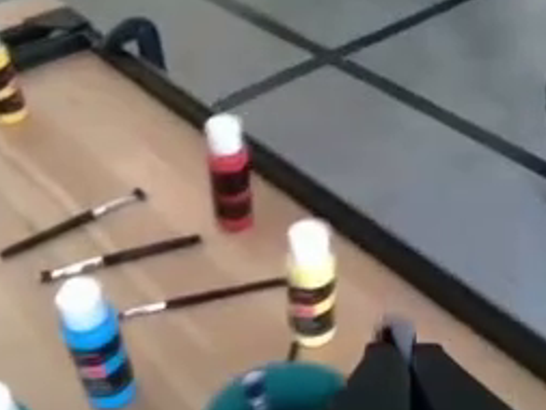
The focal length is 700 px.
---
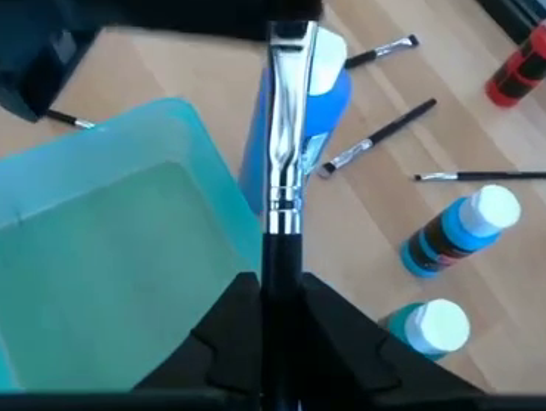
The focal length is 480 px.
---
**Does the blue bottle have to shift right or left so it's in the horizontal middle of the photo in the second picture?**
Left.

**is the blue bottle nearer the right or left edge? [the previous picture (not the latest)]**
Left.

